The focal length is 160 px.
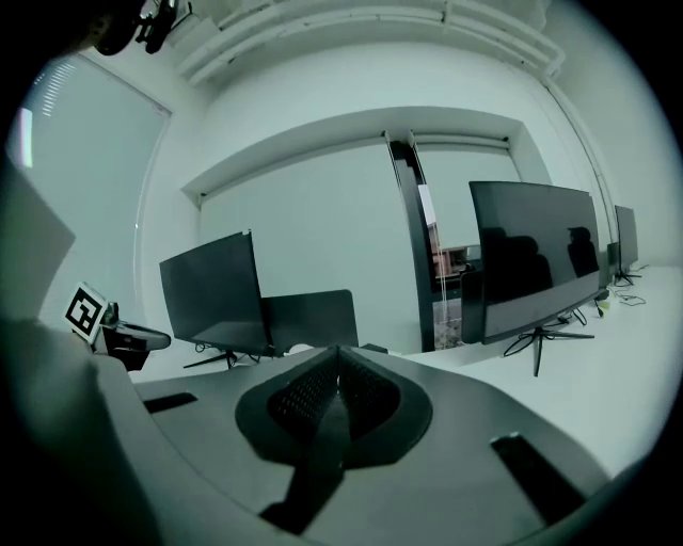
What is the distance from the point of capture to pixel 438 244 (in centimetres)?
67.8

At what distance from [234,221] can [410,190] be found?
3.153 ft

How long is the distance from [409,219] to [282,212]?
0.609 m

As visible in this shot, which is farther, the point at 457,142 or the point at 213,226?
the point at 213,226

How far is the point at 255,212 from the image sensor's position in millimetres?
779

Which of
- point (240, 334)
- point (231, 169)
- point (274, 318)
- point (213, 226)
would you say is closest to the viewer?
point (240, 334)

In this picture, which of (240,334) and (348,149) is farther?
(348,149)

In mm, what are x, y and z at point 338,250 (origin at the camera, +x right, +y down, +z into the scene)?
(-13, -92, 705)

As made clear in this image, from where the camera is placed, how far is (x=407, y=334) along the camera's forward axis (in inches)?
25.78

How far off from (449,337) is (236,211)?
4.331 feet

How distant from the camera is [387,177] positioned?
67.0 cm

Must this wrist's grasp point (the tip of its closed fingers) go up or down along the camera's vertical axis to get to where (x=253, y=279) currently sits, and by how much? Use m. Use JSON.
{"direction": "up", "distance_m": 0.028}

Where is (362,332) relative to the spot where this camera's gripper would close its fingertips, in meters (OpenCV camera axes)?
(0.098, 0.220, 0.579)

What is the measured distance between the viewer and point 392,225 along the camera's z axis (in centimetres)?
66.8

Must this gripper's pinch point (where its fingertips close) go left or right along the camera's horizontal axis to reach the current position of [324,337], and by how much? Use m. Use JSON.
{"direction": "left", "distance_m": 0.050}

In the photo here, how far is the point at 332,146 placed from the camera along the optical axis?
71.1 centimetres

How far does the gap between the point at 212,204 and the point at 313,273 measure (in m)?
0.850

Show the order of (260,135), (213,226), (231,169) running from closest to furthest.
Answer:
(260,135), (231,169), (213,226)

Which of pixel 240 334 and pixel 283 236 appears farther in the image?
pixel 283 236

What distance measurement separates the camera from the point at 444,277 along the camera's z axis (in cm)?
67.8

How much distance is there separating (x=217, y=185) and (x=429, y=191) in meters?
1.257

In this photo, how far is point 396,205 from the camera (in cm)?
66.5

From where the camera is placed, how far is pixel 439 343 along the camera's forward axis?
0.667m

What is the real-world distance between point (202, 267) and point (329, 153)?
2.507ft

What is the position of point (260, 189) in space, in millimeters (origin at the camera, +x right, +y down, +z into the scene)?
(-445, -449, 776)

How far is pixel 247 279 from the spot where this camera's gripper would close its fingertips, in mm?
394

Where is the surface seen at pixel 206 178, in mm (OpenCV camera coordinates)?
(-837, -571, 739)
